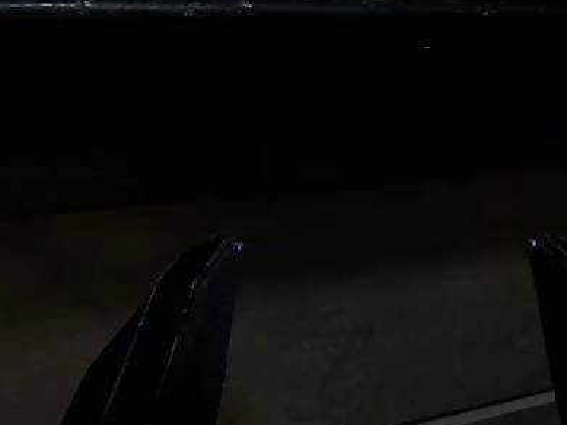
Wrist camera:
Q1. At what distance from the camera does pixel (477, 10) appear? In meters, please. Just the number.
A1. 0.128

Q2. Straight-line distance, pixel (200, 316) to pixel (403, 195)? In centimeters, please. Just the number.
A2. 10.4

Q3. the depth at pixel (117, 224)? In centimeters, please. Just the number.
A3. 15.9

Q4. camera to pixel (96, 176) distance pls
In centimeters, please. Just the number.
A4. 13.9

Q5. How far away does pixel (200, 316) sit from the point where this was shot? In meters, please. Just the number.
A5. 0.088

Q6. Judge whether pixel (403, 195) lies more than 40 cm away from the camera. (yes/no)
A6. No.

